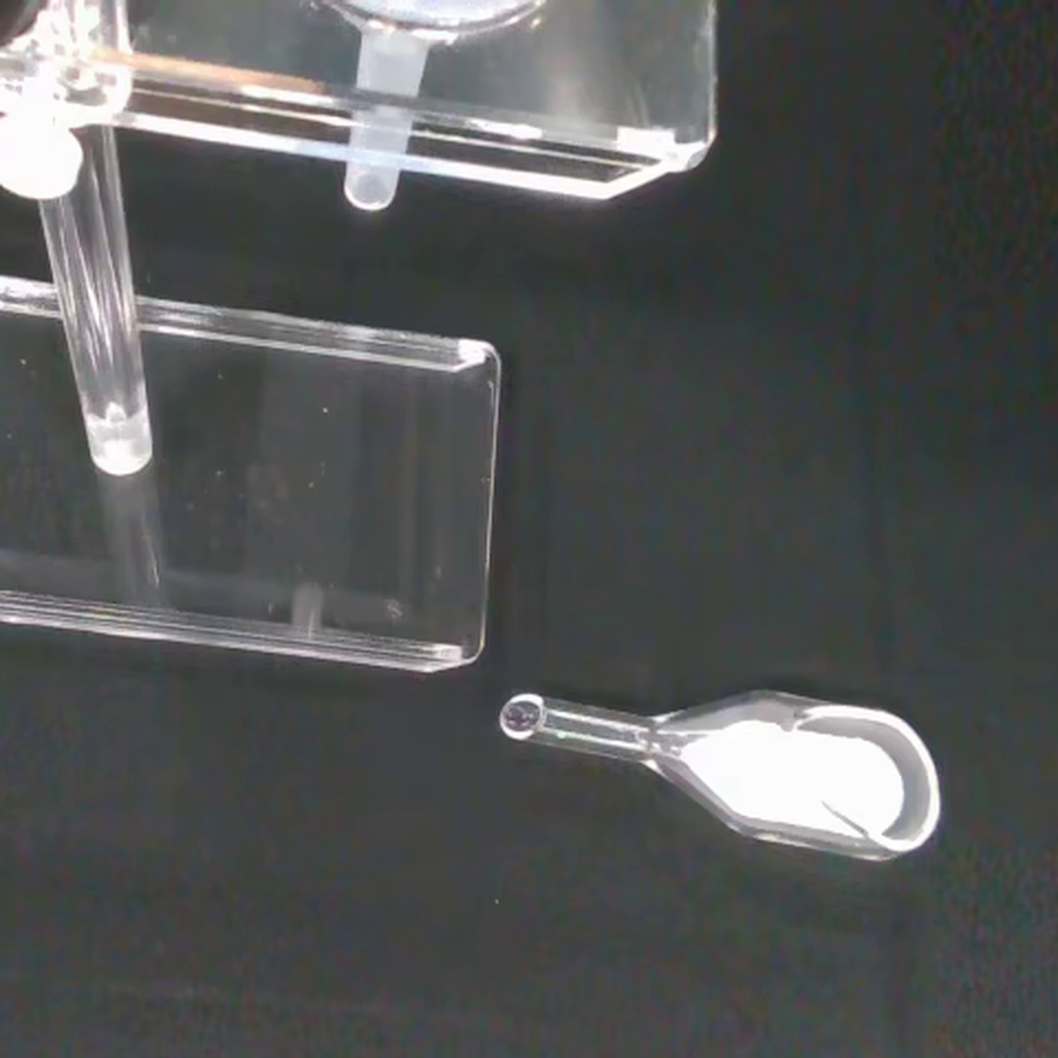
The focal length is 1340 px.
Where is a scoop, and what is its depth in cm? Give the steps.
Position in the image: (807, 772)
Edges: (501, 712), (940, 798)
Size in the image = sqrt((940 - 501)^2 + (798 - 712)^2) = 447 px
Real size: about 11.0 cm
Depth = focal length * real size / size in the image = 1340 * 11.0 / 447 = 33.0 cm
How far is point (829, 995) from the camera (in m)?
0.321
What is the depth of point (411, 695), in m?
0.341
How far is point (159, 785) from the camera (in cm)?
32.5
